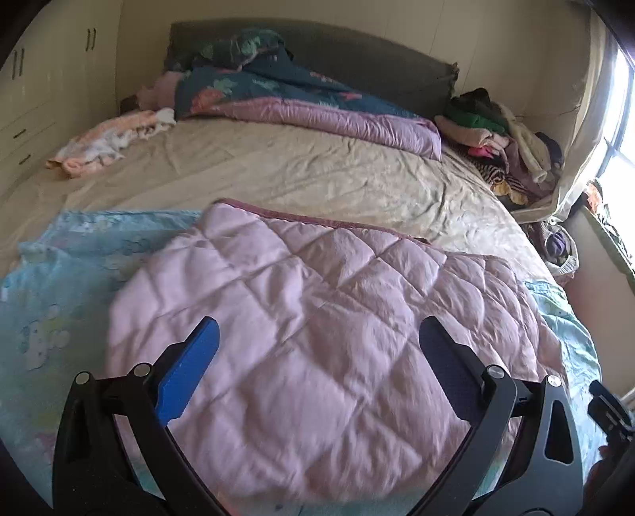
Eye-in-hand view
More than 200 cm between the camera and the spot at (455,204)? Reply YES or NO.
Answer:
NO.
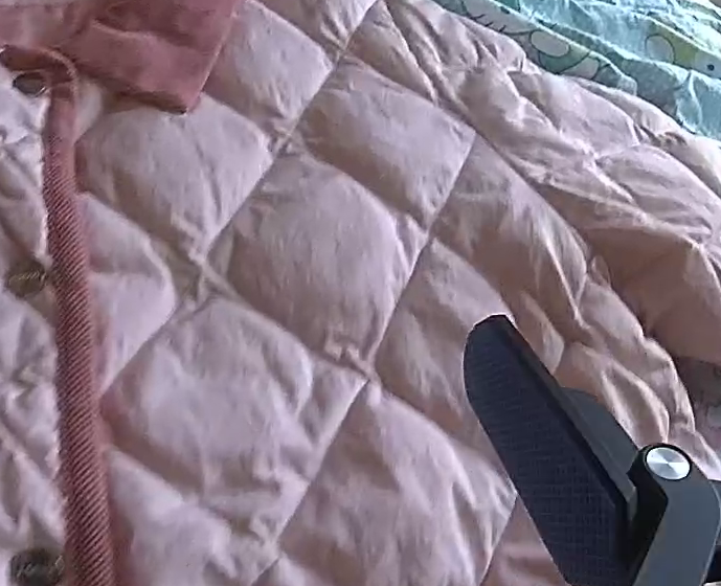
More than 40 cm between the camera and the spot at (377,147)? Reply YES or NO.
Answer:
NO.
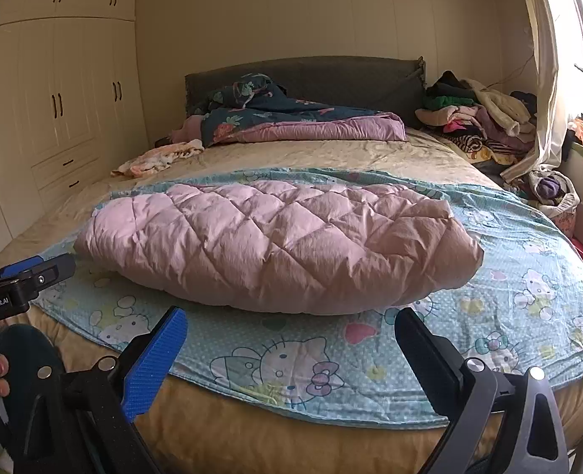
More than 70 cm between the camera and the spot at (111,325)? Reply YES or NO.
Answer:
NO.
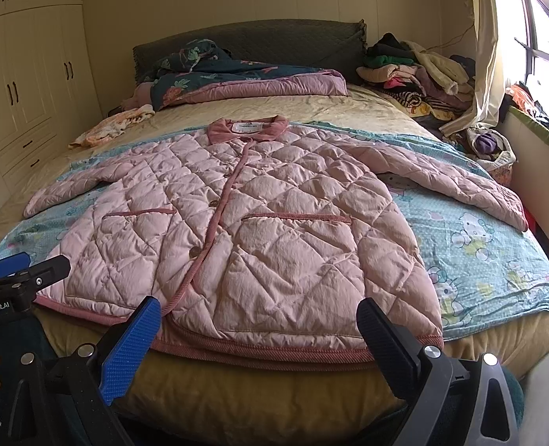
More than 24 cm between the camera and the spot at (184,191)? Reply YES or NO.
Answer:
YES.
